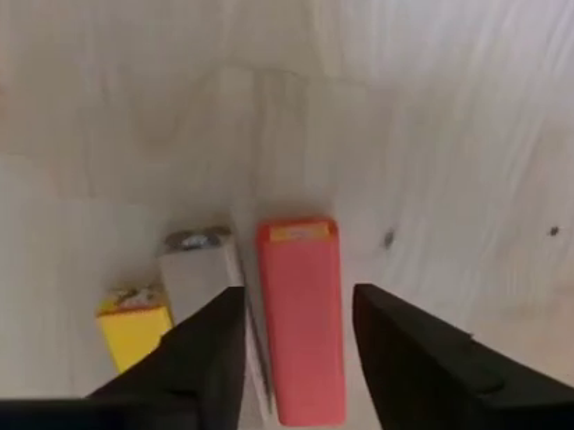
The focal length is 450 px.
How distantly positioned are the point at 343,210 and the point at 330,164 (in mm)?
15

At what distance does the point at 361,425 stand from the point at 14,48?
0.17 m

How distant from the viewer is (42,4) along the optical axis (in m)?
0.12

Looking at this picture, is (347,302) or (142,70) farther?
(347,302)

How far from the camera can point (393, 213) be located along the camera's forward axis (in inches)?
5.52

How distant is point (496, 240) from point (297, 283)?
0.211ft

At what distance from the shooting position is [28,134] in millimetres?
128

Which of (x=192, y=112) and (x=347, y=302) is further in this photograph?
(x=347, y=302)

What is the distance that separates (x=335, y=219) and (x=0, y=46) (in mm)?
107

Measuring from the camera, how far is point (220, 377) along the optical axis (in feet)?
0.25

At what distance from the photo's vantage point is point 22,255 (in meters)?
0.14

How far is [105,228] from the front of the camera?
5.48 inches

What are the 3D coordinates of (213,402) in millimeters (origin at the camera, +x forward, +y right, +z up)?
(71, -12, -30)

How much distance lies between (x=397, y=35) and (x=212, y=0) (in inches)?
1.94

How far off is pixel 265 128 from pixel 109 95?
4.5 centimetres

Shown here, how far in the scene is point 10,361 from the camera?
0.16 m

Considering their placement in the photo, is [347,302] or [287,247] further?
[347,302]

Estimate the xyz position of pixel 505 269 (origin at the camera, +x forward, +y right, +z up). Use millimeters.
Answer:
(148, 70, -18)

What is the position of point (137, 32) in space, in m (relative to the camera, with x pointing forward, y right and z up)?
(0.119, -0.040, 0.049)

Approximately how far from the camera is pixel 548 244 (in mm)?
146

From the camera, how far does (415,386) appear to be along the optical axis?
0.07 meters
